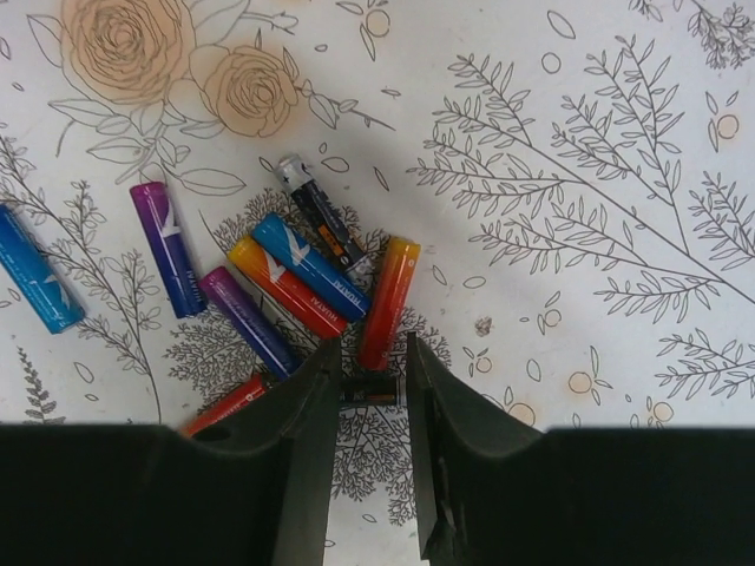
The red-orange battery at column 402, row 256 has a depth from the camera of 5.7 inches.
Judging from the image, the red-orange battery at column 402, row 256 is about 1.7 inches long.
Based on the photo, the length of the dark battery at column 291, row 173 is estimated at 1.7 inches.
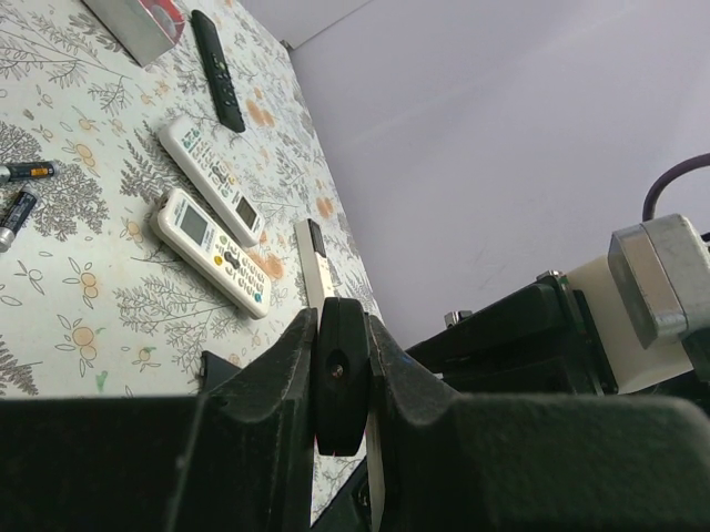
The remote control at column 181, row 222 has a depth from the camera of 12.9 inches.
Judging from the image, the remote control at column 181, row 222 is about 5.2 inches long.
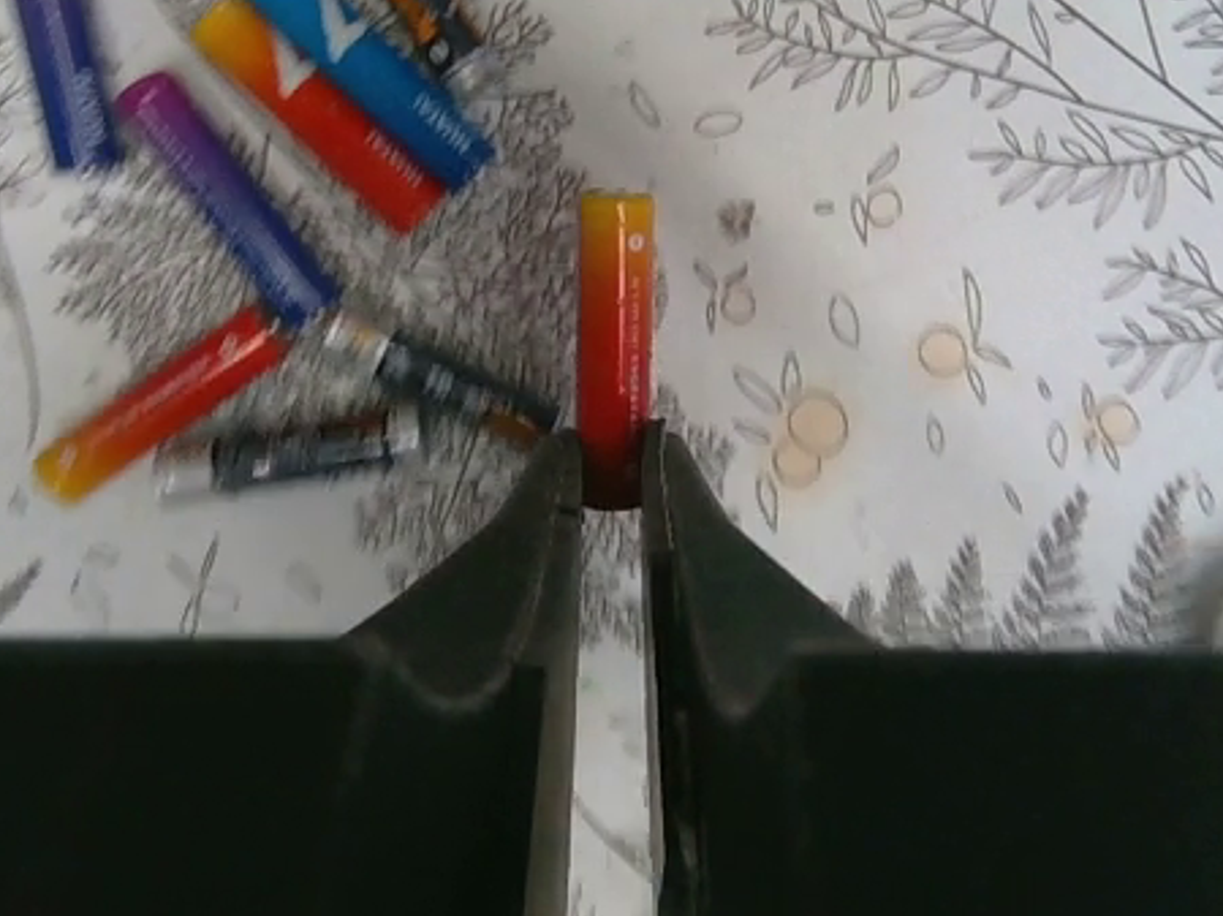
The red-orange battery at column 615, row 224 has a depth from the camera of 5.4 inches.
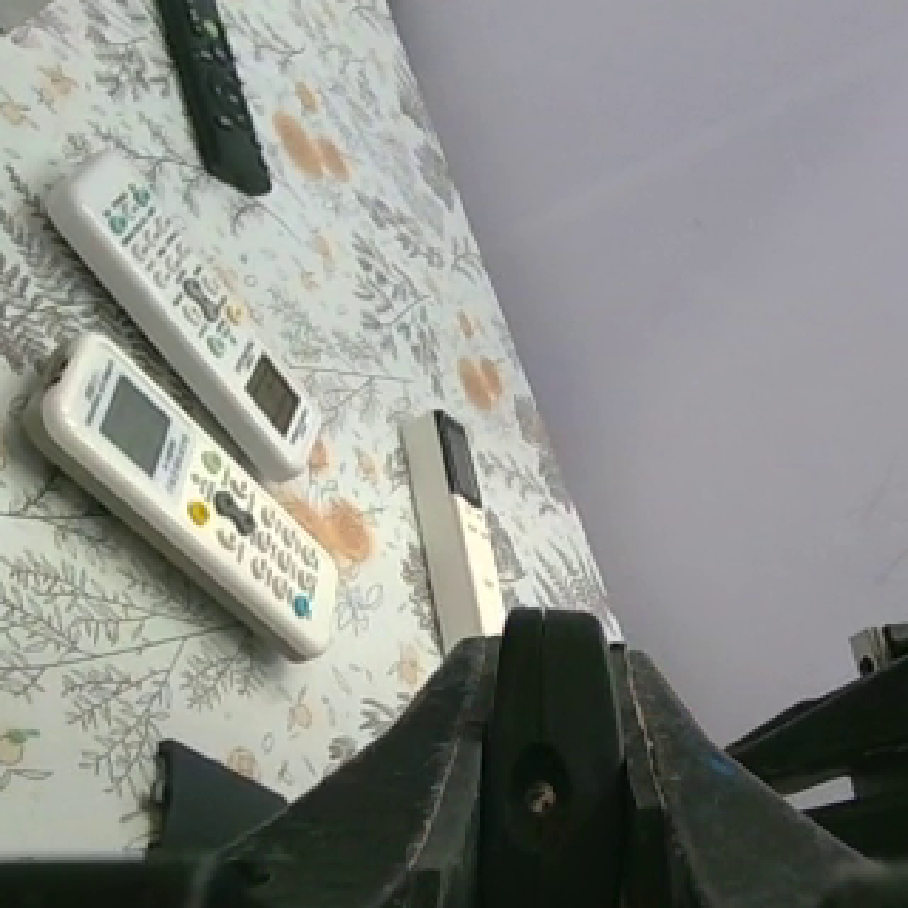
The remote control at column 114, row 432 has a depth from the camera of 13.2 inches.
